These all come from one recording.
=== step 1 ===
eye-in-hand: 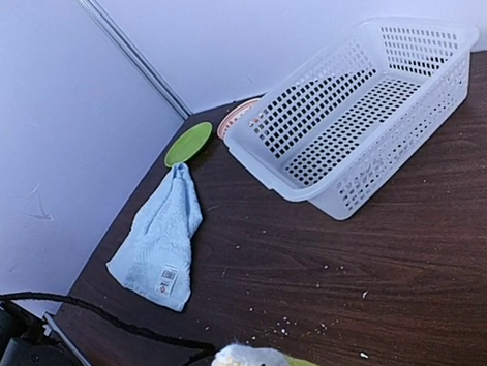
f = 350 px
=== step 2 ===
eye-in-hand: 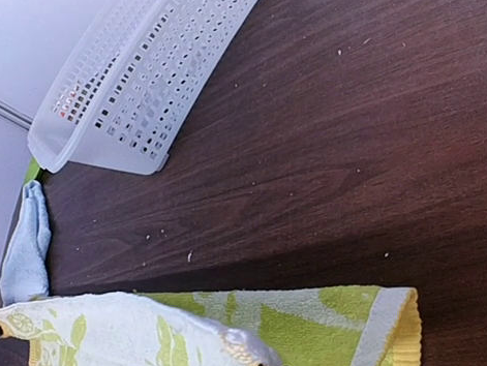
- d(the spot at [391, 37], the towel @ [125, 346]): 31.2 cm.
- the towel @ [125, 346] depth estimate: 25.1 cm.
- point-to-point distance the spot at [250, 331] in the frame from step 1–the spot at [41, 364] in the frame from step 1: 25.1 cm.
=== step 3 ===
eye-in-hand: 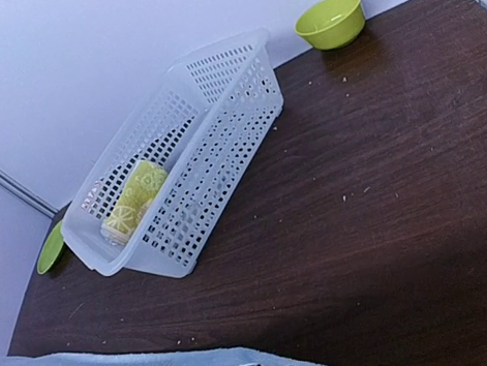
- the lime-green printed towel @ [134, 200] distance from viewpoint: 48.0 cm.
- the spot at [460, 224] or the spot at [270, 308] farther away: The spot at [270, 308].
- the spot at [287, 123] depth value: 45.1 cm.
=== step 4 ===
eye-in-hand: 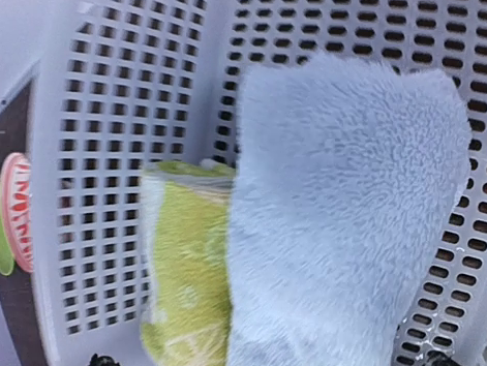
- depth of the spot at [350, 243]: 11.4 cm.
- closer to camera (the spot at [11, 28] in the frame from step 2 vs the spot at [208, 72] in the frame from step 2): The spot at [208, 72] in the frame from step 2.
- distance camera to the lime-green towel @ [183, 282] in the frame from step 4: 17.0 cm.
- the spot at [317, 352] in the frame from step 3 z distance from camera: 24.8 cm.
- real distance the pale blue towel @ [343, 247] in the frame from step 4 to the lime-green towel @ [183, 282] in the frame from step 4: 8.9 cm.
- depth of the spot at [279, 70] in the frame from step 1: 79.9 cm.
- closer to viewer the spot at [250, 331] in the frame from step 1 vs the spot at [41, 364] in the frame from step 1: The spot at [41, 364] in the frame from step 1.
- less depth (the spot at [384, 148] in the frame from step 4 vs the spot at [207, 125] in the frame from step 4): The spot at [384, 148] in the frame from step 4.
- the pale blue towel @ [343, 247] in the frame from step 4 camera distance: 11.5 cm.
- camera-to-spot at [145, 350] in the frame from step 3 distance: 36.9 cm.
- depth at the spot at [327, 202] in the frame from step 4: 11.7 cm.
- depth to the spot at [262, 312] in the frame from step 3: 30.5 cm.
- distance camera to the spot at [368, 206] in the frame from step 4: 11.1 cm.
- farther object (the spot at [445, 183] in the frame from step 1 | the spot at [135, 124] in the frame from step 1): The spot at [135, 124] in the frame from step 1.
